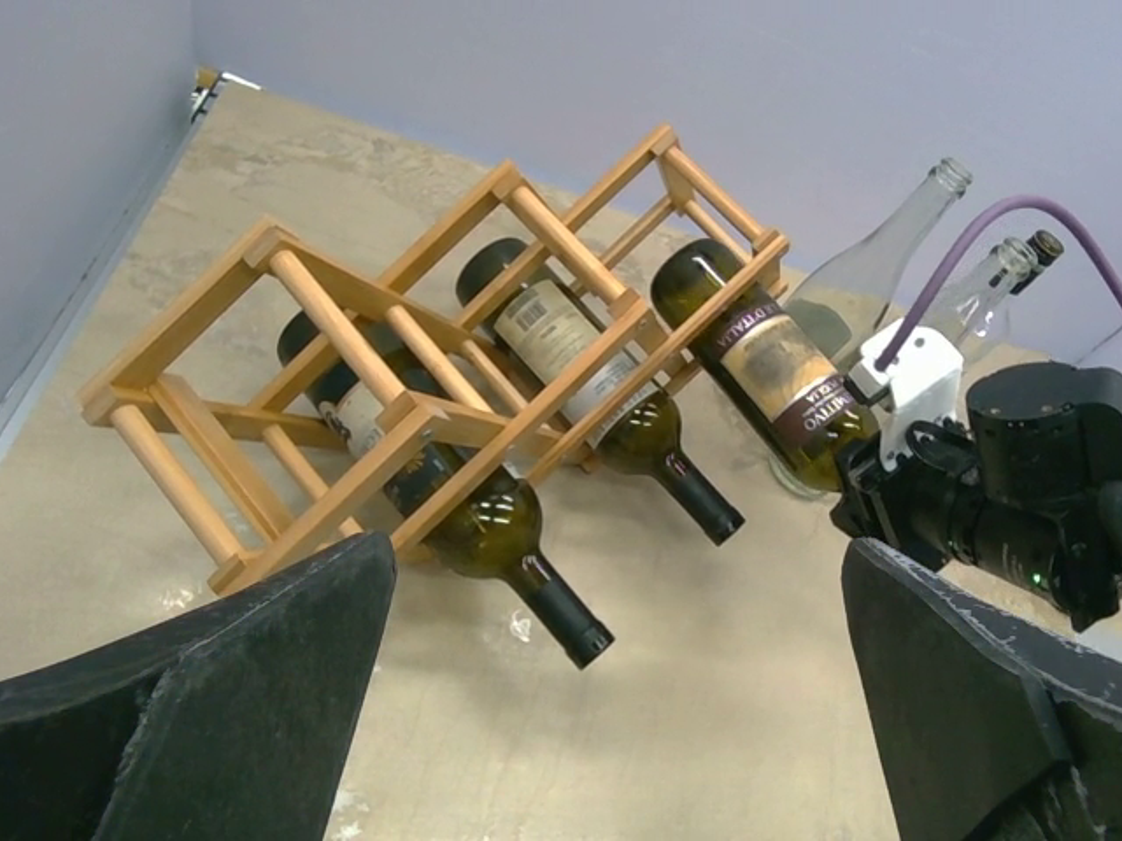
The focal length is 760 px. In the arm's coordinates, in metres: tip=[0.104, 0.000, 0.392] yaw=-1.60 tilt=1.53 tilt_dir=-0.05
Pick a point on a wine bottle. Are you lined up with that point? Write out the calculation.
Wine bottle: at (761, 360)
Where the gripper would land, going straight down: below the image
Error right in the image ≈ 0.176 m
Error up in the image ≈ 0.298 m
Image right, in the arm's axes = (cos(yaw), sin(yaw)) = (cos(-1.60), sin(-1.60)) = (-0.029, -1.000)
Image up, in the arm's axes = (-sin(yaw), cos(yaw)) = (1.000, -0.029)
Move = error right × image right + error up × image up = 0.176 × (-0.029, -1.000) + 0.298 × (1.000, -0.029) = (0.293, -0.185) m
Target = tip + move = (0.104, 0.000) + (0.293, -0.185) = (0.397, -0.185) m
Distance to move = √(0.293² + (-0.185)²) = 0.347 m
Lined up (within 0.02 m)? 0.347 ≥ 0.02, so no
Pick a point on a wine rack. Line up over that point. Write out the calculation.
Wine rack: at (340, 333)
Where the gripper would land, going straight down: below the image
Error right in the image ≈ -0.081 m
Error up in the image ≈ 0.171 m
Image right, in the arm's axes = (cos(yaw), sin(yaw)) = (cos(-1.60), sin(-1.60)) = (-0.029, -1.000)
Image up, in the arm's axes = (-sin(yaw), cos(yaw)) = (1.000, -0.029)
Move = error right × image right + error up × image up = -0.081 × (-0.029, -1.000) + 0.171 × (1.000, -0.029) = (0.173, 0.076) m
Target = tip + move = (0.104, 0.000) + (0.173, 0.076) = (0.277, 0.076) m
Distance to move = √(0.173² + 0.076²) = 0.189 m
Lined up before moving (within 0.02 m)? 0.189 ≥ 0.02, so no
